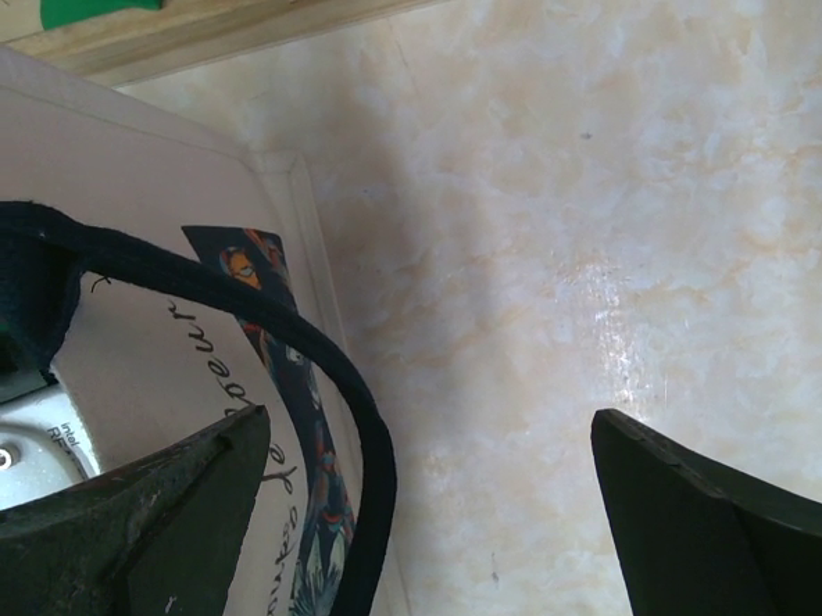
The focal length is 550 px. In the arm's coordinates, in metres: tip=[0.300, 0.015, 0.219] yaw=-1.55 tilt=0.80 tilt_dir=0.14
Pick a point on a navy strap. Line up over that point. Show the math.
Navy strap: at (47, 250)
Where the gripper would land: (472, 342)
Offset right in the image ≈ -0.085 m
Offset up in the image ≈ 0.041 m
Image right, in the arm's axes = (cos(yaw), sin(yaw)) = (cos(-1.55), sin(-1.55)) = (0.021, -1.000)
Image up, in the arm's axes = (-sin(yaw), cos(yaw)) = (1.000, 0.021)
Move = offset right × image right + offset up × image up = -0.085 × (0.021, -1.000) + 0.041 × (1.000, 0.021) = (0.039, 0.086) m
Target = tip + move = (0.300, 0.015) + (0.039, 0.086) = (0.339, 0.101) m
Length of the move = √(0.039² + 0.086²) = 0.094 m
Lined up before moving (within 0.02 m)? 0.094 ≥ 0.02, so no
